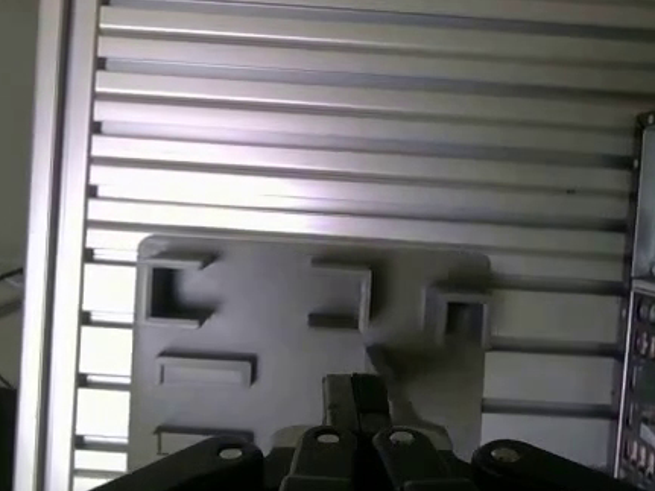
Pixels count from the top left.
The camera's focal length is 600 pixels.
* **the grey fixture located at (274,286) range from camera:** 0.367 metres.
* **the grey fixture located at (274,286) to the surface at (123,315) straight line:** 0.097 metres.
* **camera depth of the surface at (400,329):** 0.374 metres.
